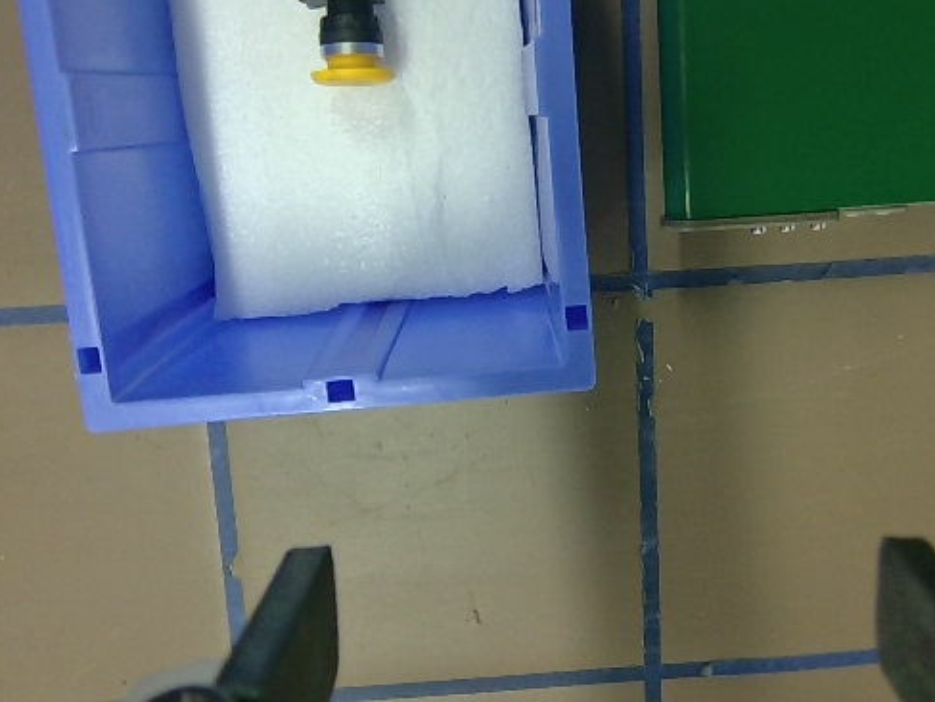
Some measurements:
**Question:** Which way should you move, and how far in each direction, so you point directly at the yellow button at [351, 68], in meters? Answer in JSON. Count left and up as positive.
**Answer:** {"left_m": 0.095, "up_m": 0.112}

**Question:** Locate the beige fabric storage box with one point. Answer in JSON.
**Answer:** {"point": null}

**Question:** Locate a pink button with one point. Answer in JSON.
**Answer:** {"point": null}

